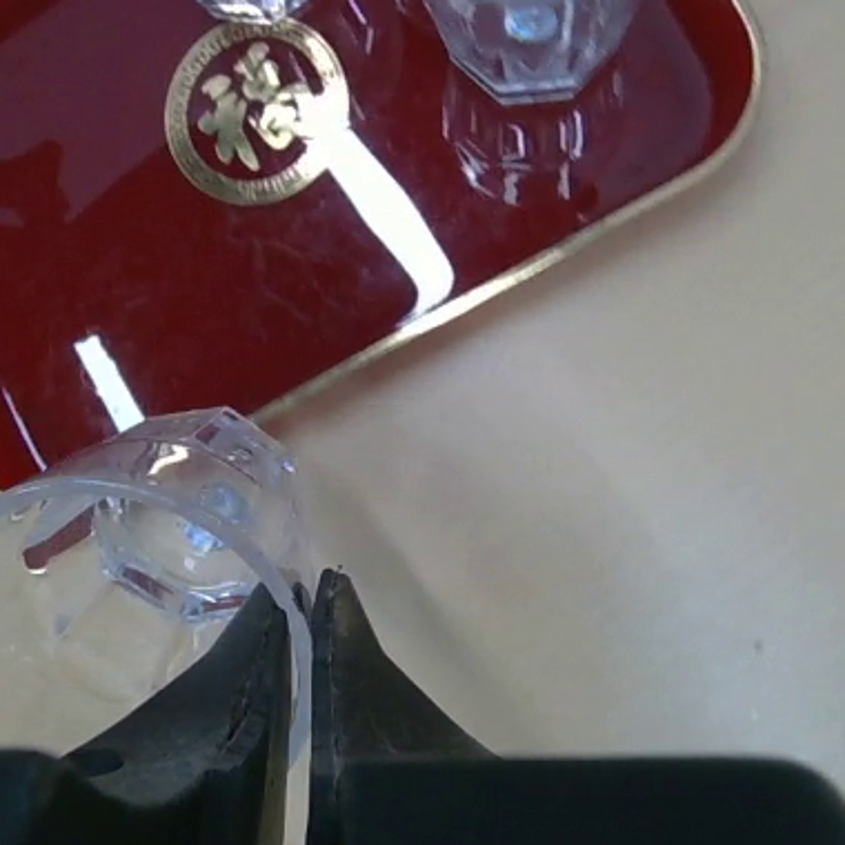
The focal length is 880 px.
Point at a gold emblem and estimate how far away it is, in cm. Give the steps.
Location: (256, 103)
Opposite edges: (165, 112), (348, 112)
Size in pixels = 348 - 165 = 183 px
Real size ≈ 5.5 cm
Depth = focal length · real size / size in pixels = 880 · 5.5 / 183 = 26.4 cm
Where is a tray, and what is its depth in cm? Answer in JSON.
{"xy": [114, 254], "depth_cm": 26.6}
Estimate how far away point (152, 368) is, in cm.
26.3
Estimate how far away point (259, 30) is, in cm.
25.4
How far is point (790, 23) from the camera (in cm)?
22.6
